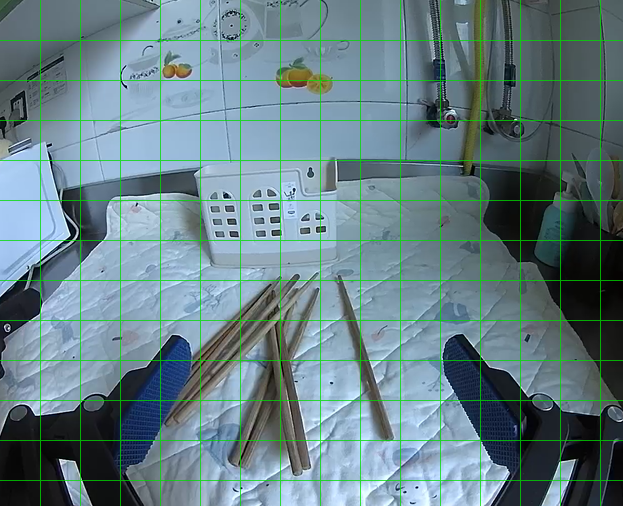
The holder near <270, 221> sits 419 mm from the camera.
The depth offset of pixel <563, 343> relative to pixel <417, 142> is -263 mm.
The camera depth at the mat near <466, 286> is 375 mm.
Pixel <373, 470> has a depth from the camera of 187 mm.
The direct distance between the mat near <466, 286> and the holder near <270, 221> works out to 280 mm.
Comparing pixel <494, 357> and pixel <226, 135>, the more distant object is pixel <226, 135>.
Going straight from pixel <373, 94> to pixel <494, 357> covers 454 mm.
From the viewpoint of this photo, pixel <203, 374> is 275 mm away.
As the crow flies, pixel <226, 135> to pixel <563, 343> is 626 mm.
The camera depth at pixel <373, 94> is 489 mm.
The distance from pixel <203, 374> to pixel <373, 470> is 181 mm.
